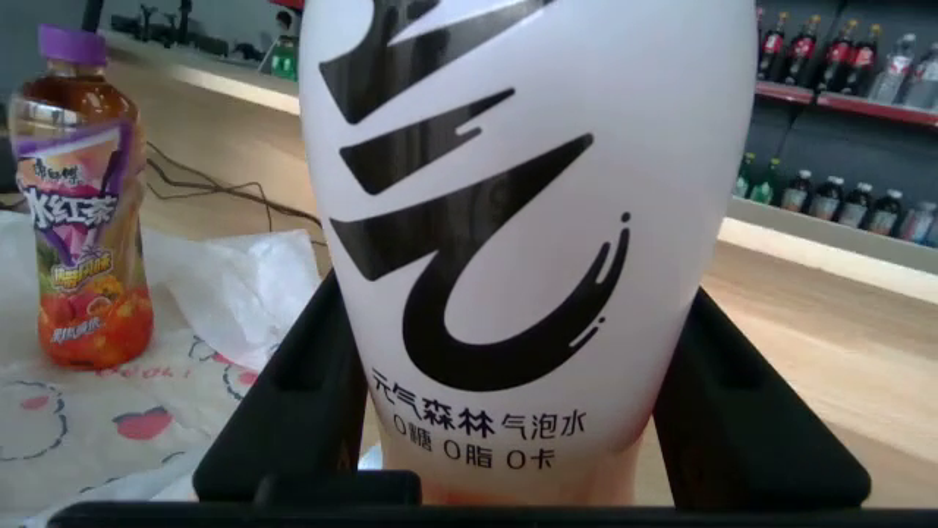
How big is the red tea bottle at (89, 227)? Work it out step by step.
Physical span ≈ 21.6 cm
Endpoints: (61, 30), (109, 367)
Span in pixels = sqrt((109 - 61)^2 + (367 - 30)^2) = 340 px
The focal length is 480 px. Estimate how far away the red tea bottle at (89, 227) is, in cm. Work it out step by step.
Depth = focal length * physical span / span in pixels = 480 * 21.6 / 340 = 30.5 cm
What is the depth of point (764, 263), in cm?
45.6
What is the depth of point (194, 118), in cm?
74.8
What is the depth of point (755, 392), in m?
0.076
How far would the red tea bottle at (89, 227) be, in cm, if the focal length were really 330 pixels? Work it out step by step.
Depth = focal length * physical span / span in pixels = 330 * 21.6 / 340 = 21.0 cm
